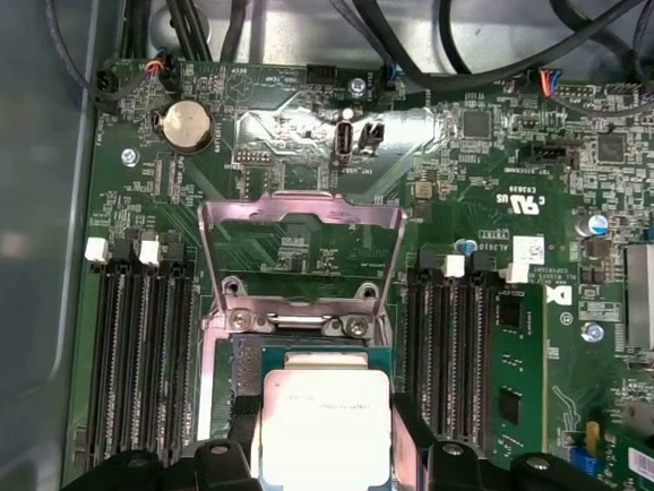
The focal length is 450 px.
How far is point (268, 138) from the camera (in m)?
0.191
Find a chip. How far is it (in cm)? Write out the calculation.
Pixel: (509, 401)
Edge pixels: (510, 390), (510, 422)
Apparent size = 422 − 390 = 32 px
True size ≈ 1.1 cm
Depth = focal length × true size ÷ apparent size = 450 × 1.1 ÷ 32 = 15.5 cm
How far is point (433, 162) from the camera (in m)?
0.190
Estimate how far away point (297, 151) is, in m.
0.190
